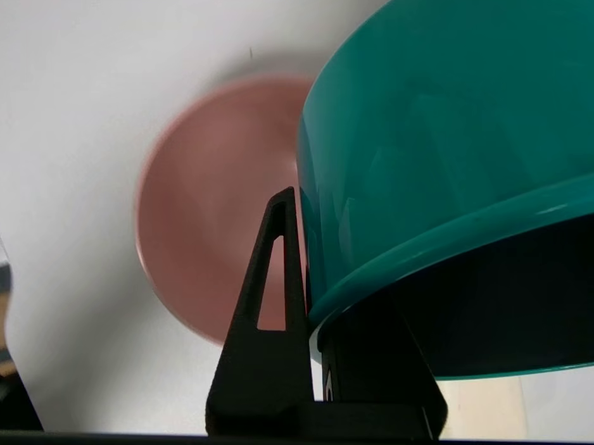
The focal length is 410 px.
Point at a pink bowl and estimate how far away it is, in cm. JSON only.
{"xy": [222, 161], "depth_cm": 25.6}
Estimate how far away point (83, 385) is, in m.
0.301
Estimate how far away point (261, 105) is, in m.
0.232
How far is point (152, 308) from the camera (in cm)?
29.5
